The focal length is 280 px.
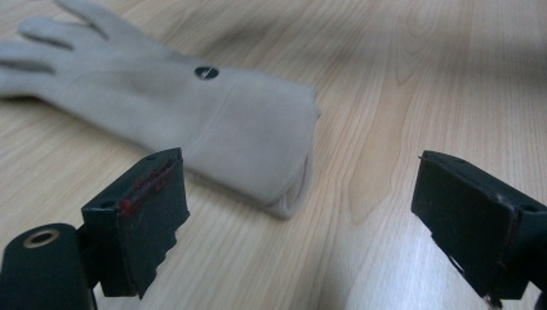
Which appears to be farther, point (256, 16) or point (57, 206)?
point (256, 16)

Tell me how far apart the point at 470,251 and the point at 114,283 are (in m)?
0.09

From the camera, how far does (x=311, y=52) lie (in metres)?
0.24

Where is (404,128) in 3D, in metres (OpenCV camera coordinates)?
(0.090, -0.018, 0.189)

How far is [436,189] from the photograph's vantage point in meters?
0.08

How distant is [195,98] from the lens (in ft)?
0.56

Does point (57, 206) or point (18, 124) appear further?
point (18, 124)

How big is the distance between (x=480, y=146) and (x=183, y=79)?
0.20m

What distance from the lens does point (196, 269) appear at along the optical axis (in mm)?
134

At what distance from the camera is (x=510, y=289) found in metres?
0.07

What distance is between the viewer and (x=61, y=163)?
6.71 inches

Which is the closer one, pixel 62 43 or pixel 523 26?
pixel 62 43

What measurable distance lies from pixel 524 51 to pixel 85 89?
1.160 feet

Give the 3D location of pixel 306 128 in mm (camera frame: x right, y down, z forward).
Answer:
(19, -15, 158)

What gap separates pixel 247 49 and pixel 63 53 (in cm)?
13.7

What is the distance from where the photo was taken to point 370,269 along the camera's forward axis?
0.438 feet

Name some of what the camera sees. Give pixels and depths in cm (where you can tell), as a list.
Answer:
- beige glove [194,110]: 16.9 cm
- small dark round logo [207,72]

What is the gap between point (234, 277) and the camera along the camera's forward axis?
13.1 centimetres
